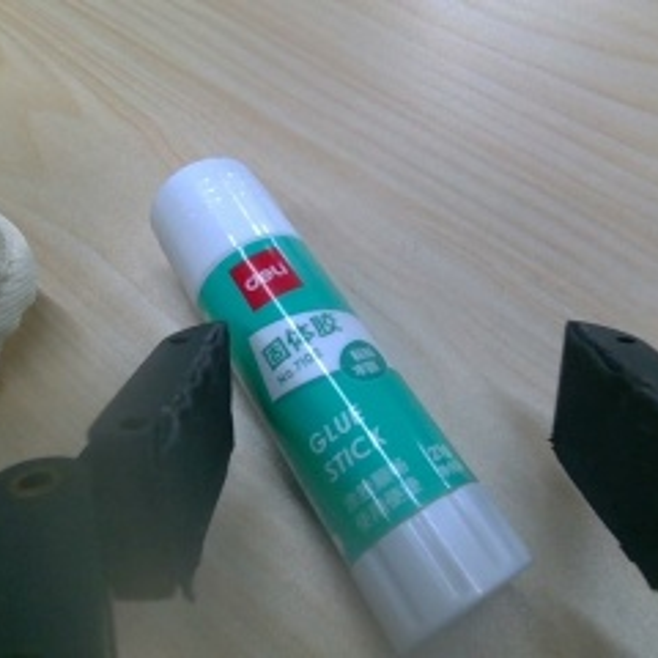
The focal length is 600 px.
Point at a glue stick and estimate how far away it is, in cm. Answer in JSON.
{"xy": [431, 549], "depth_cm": 8.6}
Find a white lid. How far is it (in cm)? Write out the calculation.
Position in the image: (215, 212)
Edges: (165, 248), (262, 186)
Size in pixels = √((262 - 165)² + (248 - 186)²) = 115 px
Real size ≈ 2.4 cm
Depth = focal length · real size / size in pixels = 600 · 2.4 / 115 = 12.5 cm
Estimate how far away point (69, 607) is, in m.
0.047
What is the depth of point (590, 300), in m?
0.131
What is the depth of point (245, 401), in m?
0.123
